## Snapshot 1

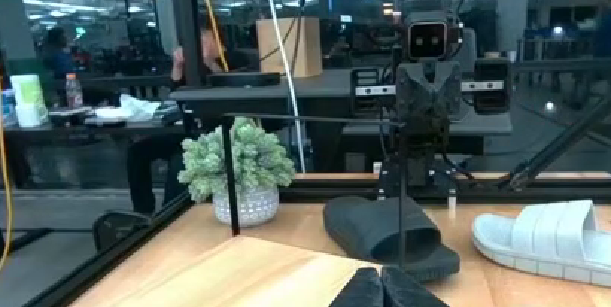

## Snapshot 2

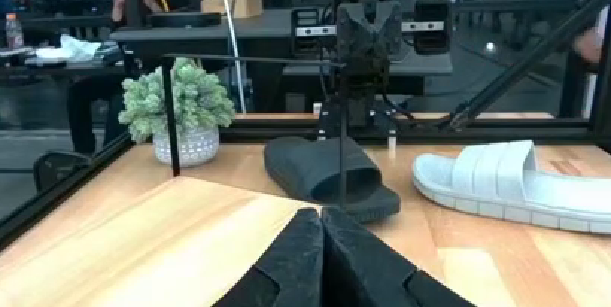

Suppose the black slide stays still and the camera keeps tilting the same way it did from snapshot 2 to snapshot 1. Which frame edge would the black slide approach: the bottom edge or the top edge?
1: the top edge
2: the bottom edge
2
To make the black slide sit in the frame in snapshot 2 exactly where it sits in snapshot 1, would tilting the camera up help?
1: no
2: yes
2
